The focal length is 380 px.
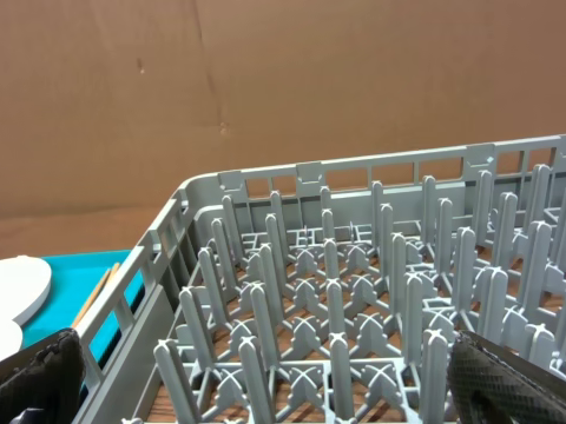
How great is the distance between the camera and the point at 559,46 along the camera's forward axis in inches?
19.86

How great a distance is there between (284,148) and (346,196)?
177 mm

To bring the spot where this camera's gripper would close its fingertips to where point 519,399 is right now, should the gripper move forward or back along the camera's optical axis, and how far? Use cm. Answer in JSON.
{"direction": "back", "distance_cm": 2.3}

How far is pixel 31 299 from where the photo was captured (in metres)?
0.422

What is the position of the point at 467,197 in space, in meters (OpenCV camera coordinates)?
(0.215, -0.017, 0.456)

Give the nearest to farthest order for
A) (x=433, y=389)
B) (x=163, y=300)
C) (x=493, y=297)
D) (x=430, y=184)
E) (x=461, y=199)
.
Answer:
(x=433, y=389)
(x=493, y=297)
(x=163, y=300)
(x=430, y=184)
(x=461, y=199)

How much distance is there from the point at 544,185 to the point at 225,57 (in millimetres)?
423

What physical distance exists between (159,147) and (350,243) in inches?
14.14

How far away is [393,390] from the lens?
0.264m

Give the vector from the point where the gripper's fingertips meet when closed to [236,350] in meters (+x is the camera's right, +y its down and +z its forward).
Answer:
(-0.035, 0.083, 0.228)

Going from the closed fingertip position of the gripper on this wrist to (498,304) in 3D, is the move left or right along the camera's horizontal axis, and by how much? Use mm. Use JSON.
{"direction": "right", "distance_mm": 146}

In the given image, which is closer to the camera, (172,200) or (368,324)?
(368,324)

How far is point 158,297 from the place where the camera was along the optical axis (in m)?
0.334

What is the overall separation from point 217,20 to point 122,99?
0.642ft

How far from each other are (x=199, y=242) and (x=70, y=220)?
1.126 ft

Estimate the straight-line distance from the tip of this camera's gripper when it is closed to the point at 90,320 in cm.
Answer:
19.5

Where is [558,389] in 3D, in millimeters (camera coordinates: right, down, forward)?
(47, 30, 67)

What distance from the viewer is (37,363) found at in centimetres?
7.5

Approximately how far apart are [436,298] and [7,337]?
0.386 metres

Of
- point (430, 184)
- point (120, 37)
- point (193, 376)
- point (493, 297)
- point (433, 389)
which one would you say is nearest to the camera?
point (433, 389)

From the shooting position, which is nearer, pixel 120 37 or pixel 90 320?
pixel 90 320

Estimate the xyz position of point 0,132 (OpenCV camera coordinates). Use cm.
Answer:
(-49.1, -13.8, 63.5)

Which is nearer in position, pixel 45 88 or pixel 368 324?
pixel 368 324

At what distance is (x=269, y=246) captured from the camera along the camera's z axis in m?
0.315

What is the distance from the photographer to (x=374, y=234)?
1.397ft

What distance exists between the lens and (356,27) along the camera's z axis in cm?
51.5

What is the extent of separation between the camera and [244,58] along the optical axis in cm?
54.5
